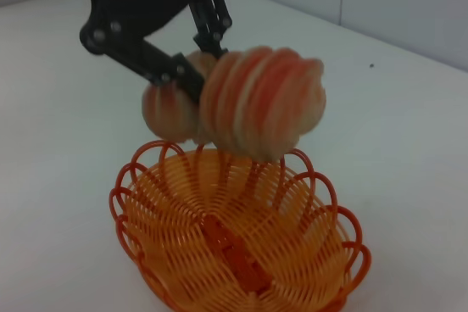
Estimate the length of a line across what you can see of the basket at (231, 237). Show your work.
Real size ≈ 12.2 cm
Opposite edges: (154, 291), (318, 173)
Size in the image = √((318 − 154)² + (291 − 173)²) = 202 px
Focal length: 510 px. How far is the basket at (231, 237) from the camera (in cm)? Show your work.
Distance from the camera = focal length × real size ÷ size in the image = 510 × 12.2 ÷ 202 = 30.8 cm
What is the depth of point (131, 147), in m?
0.44
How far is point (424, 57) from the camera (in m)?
0.55
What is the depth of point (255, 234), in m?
0.33
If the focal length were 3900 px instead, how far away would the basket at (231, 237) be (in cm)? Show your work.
Distance from the camera = focal length × real size ÷ size in the image = 3900 × 12.2 ÷ 202 = 235.5 cm
